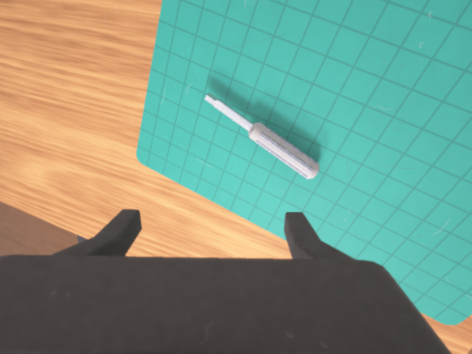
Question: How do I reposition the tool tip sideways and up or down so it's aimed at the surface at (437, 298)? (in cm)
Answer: Right 19.0 cm / down 12.5 cm

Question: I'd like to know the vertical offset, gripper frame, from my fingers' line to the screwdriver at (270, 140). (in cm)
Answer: Up 1.2 cm

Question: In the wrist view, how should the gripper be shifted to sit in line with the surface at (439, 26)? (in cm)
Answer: Right 14.1 cm / up 9.3 cm

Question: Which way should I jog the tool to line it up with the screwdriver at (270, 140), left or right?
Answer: Right

